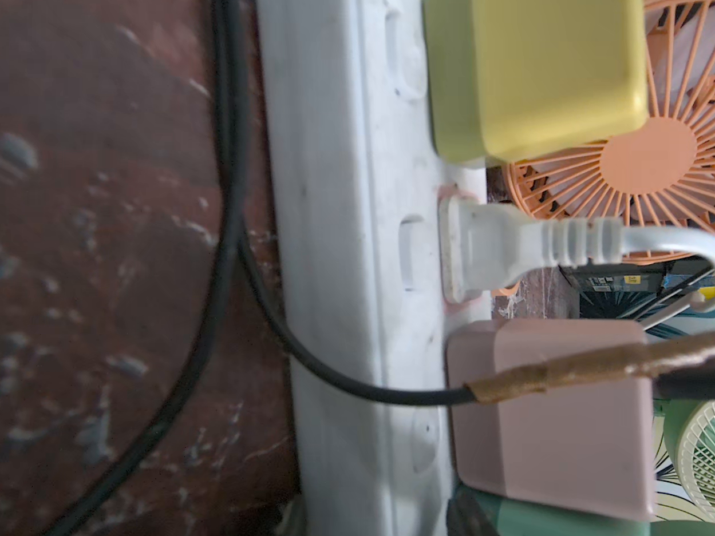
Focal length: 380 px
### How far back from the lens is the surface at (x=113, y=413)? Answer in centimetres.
6.6

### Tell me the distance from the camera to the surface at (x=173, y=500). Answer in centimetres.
7.3

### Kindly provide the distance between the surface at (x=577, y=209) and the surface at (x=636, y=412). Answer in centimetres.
16.7

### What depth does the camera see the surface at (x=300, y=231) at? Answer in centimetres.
8.7

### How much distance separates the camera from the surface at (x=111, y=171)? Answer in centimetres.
6.8

